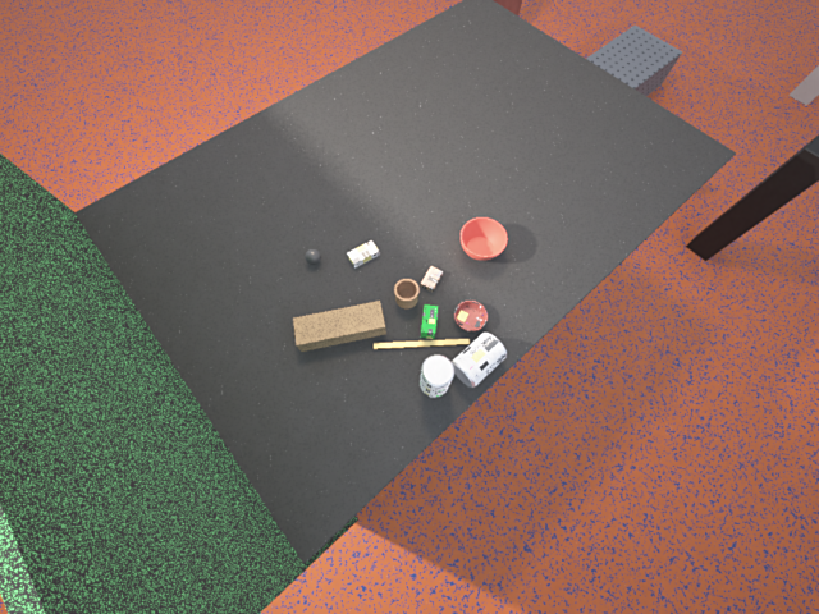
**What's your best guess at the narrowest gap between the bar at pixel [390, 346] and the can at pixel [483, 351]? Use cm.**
1.6

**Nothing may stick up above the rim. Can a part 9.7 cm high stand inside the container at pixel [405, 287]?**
no

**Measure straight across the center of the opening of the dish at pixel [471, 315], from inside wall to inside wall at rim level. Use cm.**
7.4

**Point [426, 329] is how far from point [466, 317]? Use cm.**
11.5

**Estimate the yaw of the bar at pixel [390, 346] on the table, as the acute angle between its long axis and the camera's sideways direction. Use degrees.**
3

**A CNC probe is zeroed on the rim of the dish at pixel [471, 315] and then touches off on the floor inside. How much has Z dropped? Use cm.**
2.1

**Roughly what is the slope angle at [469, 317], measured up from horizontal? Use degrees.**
0

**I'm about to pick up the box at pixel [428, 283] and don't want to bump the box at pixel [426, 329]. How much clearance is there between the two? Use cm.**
5.5

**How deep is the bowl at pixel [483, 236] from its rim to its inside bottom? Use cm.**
5.2

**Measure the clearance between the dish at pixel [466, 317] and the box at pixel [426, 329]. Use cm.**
4.2

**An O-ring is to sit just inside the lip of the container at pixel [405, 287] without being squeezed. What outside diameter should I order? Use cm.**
4.9

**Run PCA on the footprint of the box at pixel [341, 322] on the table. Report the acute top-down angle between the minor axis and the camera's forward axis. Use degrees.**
13

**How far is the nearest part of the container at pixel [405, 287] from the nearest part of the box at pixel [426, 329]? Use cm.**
2.6

